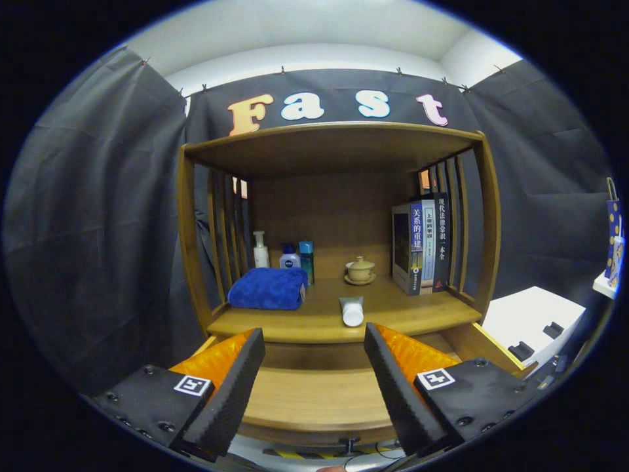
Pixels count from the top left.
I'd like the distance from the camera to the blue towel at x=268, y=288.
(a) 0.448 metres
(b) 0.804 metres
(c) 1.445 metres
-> (a) 0.448 metres
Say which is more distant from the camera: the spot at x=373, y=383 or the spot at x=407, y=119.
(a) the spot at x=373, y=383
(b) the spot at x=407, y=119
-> (b) the spot at x=407, y=119
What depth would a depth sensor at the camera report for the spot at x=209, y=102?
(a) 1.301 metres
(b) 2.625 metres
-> (a) 1.301 metres
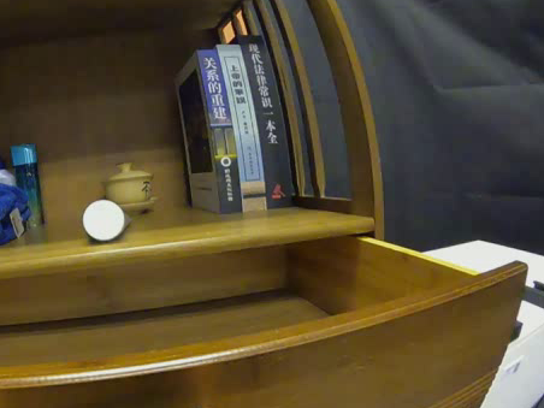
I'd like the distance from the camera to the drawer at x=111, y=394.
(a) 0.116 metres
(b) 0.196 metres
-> (a) 0.116 metres
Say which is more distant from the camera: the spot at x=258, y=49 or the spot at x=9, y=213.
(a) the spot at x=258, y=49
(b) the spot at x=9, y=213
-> (a) the spot at x=258, y=49
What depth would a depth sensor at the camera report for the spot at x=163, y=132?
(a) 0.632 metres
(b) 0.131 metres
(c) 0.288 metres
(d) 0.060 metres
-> (a) 0.632 metres
